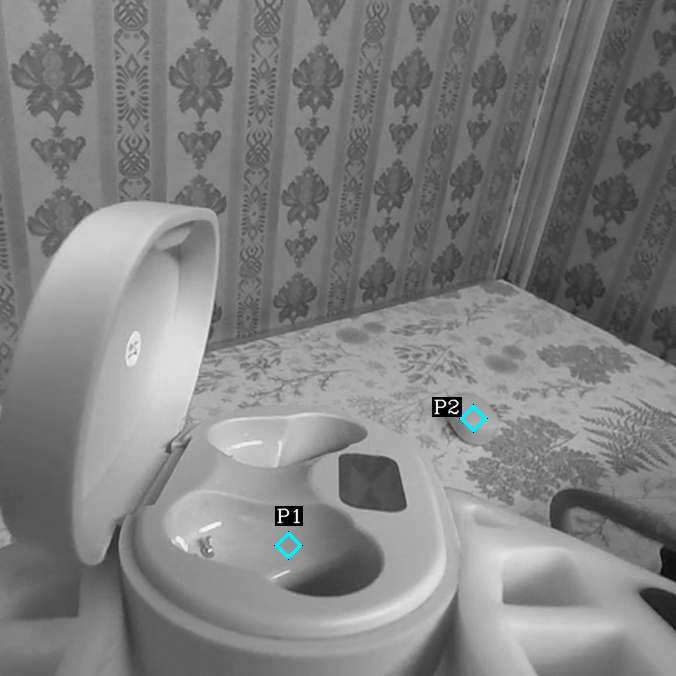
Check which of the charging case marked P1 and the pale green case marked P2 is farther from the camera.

The pale green case

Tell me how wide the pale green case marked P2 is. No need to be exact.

6 cm

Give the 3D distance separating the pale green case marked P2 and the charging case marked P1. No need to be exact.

55 cm

